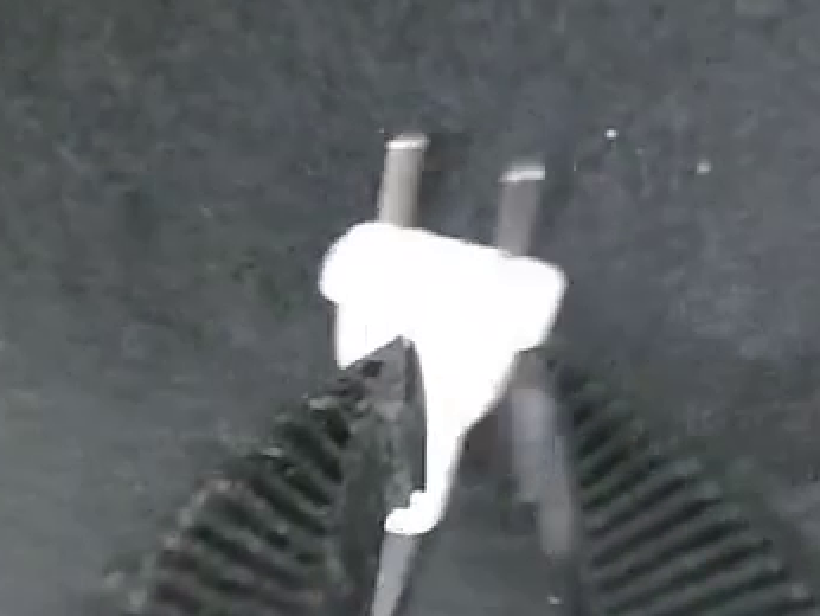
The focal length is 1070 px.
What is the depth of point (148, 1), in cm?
11.1
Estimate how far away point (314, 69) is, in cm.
11.4
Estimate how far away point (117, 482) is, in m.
0.141
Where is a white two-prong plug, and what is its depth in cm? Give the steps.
Position in the image: (475, 304)
Opposite edges: (323, 270), (509, 375)
Size in the image = √((509 − 323)² + (375 − 270)²) = 214 px
Actual size ≈ 2.5 cm
Distance from the camera = focal length × actual size ÷ size in the image = 1070 × 2.5 ÷ 214 = 12.5 cm
